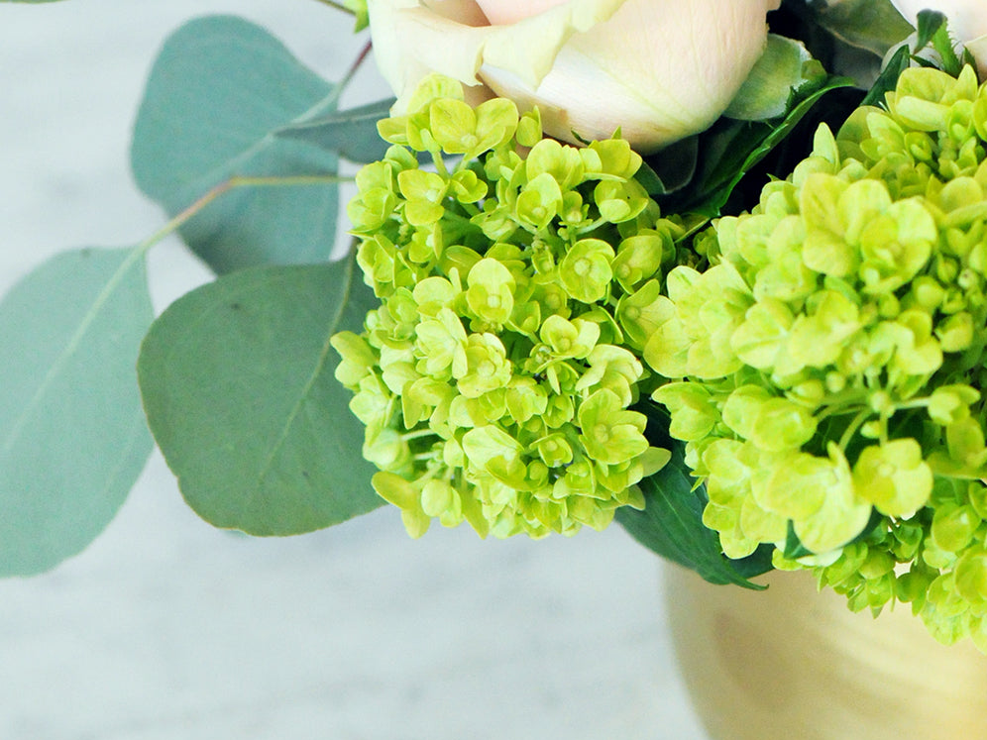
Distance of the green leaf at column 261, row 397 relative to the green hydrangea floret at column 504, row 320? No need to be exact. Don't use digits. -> four inches
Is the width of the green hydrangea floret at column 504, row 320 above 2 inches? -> yep
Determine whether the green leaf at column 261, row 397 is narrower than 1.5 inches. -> nope
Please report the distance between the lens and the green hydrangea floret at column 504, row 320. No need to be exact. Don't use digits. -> twelve inches
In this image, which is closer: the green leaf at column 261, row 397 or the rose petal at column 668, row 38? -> the rose petal
